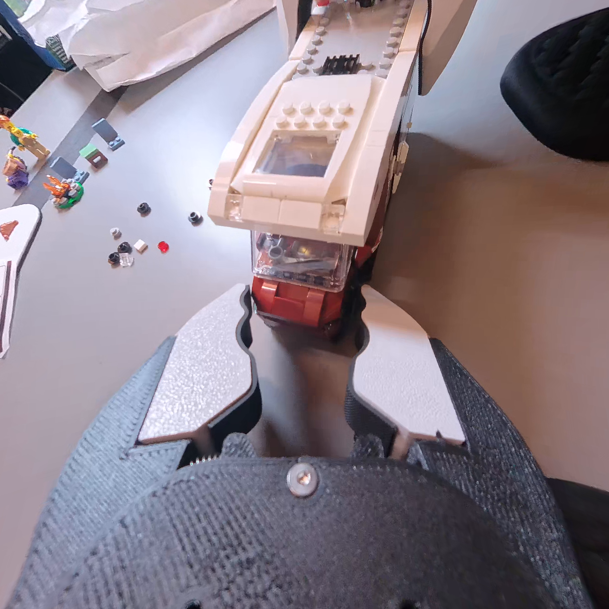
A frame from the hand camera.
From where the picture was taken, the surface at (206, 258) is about 19.3 centimeters away.
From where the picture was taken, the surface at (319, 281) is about 11.2 centimeters away.
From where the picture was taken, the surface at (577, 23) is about 17.9 centimeters away.
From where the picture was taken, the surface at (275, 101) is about 11.1 centimeters away.
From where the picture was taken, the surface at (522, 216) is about 15.5 centimeters away.
